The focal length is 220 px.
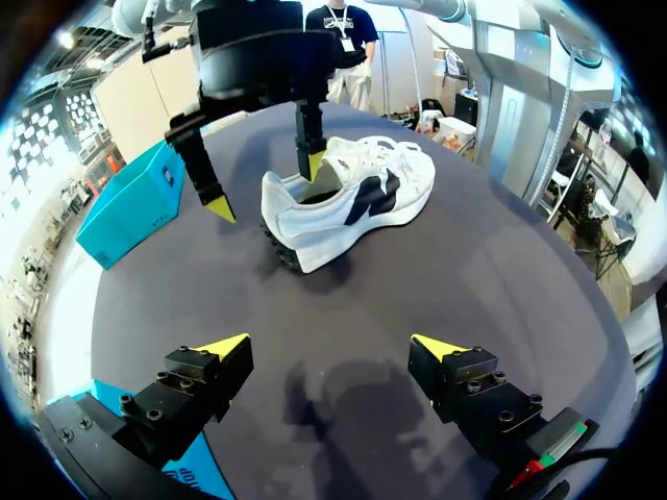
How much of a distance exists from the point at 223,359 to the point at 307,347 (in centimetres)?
16.3

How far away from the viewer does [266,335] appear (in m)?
0.235

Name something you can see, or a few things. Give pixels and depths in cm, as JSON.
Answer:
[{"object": "shoe", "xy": [354, 199], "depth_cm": 24.3}]

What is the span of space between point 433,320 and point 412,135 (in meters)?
0.477

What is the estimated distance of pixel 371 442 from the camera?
0.498 feet

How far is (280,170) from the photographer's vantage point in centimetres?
44.9

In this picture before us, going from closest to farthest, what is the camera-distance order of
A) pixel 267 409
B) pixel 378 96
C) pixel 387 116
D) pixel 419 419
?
1. pixel 419 419
2. pixel 267 409
3. pixel 378 96
4. pixel 387 116

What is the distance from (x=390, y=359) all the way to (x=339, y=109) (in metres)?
0.795

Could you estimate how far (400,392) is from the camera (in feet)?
0.589

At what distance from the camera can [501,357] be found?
0.570 feet

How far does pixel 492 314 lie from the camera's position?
20.8cm

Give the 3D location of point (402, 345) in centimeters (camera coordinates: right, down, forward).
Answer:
(7.4, 9.5, 20.9)

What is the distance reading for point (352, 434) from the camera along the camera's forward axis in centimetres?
15.9

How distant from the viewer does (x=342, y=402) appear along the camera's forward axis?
0.182 meters

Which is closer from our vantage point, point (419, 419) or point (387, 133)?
point (419, 419)

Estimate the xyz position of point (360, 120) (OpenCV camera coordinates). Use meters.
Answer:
(0.087, -0.415, 0.586)

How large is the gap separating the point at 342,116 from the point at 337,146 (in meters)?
0.495

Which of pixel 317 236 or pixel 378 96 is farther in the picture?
pixel 378 96
